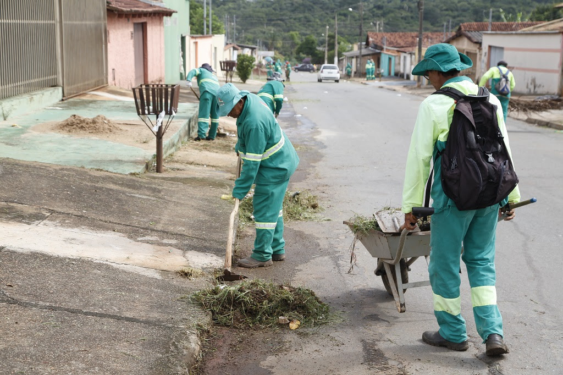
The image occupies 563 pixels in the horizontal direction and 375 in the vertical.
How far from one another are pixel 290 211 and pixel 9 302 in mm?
4206

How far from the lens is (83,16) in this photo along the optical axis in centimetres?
1570

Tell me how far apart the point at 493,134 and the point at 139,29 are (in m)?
19.4

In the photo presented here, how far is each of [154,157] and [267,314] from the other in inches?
206

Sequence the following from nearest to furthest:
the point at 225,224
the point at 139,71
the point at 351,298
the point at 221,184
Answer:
the point at 351,298 → the point at 225,224 → the point at 221,184 → the point at 139,71

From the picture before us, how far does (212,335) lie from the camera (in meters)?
4.32

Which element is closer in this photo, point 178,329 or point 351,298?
point 178,329

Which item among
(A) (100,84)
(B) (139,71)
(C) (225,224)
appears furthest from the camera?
(B) (139,71)

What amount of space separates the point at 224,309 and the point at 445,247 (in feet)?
5.35

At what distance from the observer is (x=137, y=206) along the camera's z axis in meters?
6.86

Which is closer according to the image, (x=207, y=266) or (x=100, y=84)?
(x=207, y=266)

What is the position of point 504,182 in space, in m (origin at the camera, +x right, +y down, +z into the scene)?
(1.33, -0.03, 3.85)

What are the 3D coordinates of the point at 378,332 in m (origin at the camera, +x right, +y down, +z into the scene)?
(0.67, 1.00, 4.45)

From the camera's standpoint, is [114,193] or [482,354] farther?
[114,193]

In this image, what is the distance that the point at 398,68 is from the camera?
60.9 meters

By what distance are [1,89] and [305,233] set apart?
716 cm

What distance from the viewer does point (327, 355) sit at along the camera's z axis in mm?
4098

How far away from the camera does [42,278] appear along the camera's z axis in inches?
176

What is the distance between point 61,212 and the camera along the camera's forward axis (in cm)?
607

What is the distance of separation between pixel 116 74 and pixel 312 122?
19.5ft

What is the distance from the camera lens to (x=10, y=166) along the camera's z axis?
23.6ft

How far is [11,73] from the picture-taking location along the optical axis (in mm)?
11836

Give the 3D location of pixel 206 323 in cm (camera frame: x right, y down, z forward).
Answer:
(-51, 92, 436)
